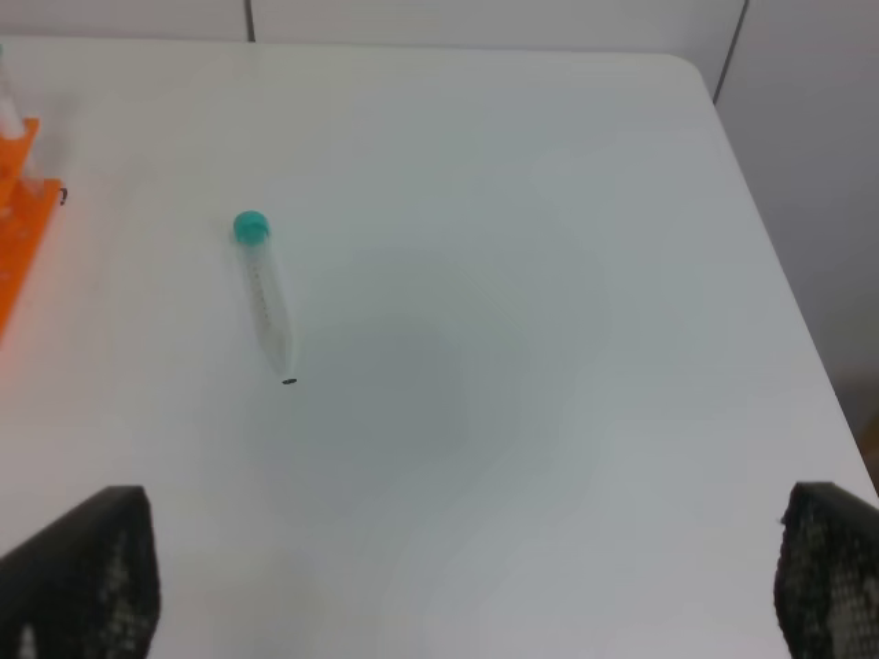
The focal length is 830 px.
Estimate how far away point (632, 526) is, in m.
0.38
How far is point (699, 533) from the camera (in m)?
0.38
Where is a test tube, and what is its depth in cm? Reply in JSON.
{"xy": [276, 337], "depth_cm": 43.6}
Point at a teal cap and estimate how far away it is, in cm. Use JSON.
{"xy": [252, 225], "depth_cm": 47.5}
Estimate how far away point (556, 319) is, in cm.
45.5
